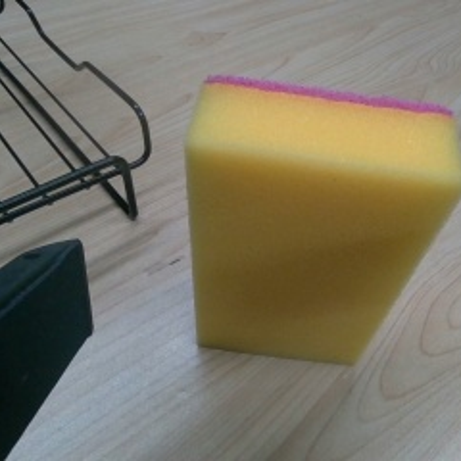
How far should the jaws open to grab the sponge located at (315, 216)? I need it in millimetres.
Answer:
67 mm
